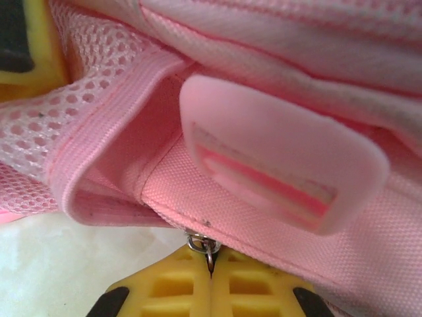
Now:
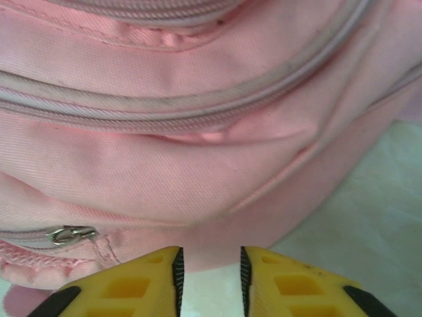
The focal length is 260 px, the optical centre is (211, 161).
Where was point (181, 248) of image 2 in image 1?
on the gripper
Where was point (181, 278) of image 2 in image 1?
on the gripper
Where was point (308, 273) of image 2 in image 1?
on the gripper
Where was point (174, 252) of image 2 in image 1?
on the gripper
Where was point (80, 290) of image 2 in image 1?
on the gripper
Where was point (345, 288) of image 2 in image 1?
on the gripper
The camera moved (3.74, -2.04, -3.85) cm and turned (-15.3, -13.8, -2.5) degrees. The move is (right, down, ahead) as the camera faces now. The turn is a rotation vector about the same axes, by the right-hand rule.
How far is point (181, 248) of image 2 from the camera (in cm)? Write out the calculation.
In image 1: it moves with the camera, so can't triangulate
Depth ~ 9.2 cm
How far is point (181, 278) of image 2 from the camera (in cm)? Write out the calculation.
In image 1: it moves with the camera, so can't triangulate
Depth ~ 9.3 cm
